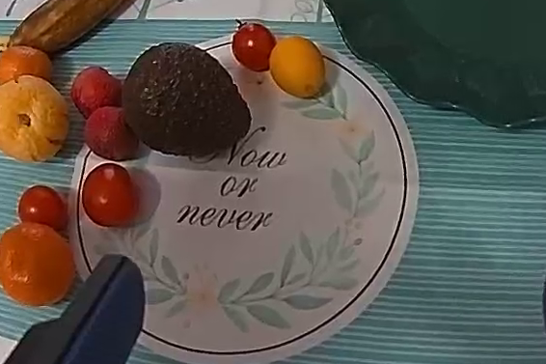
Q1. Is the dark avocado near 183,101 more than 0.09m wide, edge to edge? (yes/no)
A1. no

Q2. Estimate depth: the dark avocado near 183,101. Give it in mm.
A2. 302mm

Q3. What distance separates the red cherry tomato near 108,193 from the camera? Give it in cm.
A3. 29.9cm

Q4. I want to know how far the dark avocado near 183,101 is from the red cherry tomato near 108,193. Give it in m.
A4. 0.066m

